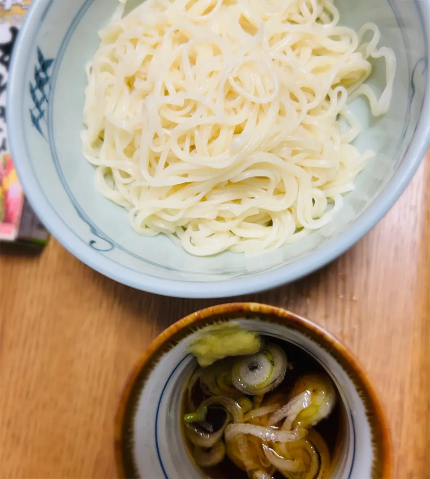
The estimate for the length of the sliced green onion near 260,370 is 1.7cm.
